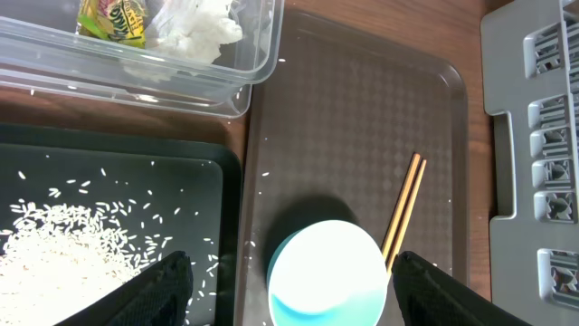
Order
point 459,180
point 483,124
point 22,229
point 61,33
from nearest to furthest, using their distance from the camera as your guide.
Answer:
point 61,33, point 22,229, point 459,180, point 483,124

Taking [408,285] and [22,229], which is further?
[22,229]

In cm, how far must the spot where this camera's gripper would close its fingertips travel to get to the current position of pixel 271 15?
18.0

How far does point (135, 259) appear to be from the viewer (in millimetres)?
248

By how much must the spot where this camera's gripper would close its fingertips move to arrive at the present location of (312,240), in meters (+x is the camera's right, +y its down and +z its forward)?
(0.022, 0.044, 0.204)

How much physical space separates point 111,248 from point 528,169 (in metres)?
0.484

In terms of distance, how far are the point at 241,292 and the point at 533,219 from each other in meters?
0.371

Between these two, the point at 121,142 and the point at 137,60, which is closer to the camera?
the point at 137,60

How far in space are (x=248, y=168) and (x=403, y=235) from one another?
0.208 meters

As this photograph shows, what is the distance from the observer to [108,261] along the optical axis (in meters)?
0.241

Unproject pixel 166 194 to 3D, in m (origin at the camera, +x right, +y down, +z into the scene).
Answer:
(-0.113, 0.027, 0.263)

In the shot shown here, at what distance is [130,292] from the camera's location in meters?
0.066

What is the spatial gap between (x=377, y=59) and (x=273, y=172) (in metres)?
0.203

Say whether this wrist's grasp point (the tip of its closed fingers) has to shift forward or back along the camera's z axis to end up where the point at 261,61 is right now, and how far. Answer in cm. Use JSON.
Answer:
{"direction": "forward", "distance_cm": 10.9}

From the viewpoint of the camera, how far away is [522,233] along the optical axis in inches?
14.93

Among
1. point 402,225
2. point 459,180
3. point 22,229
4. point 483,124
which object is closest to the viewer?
point 22,229

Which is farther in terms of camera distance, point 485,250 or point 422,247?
point 485,250

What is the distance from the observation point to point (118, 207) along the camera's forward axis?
24.8cm

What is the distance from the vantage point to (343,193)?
1.089 feet

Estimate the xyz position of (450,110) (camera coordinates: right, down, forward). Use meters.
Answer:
(0.222, -0.074, 0.410)

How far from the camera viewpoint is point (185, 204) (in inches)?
10.57

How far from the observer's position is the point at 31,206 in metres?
0.226

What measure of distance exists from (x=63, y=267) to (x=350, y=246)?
9.82 inches

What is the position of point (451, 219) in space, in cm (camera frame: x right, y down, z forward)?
(21.3, 7.4, 38.9)

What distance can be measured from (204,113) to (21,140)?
14.0 centimetres

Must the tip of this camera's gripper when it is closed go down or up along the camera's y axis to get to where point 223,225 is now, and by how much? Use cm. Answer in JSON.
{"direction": "down", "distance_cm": 2.5}

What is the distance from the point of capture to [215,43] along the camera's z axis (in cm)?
25.8
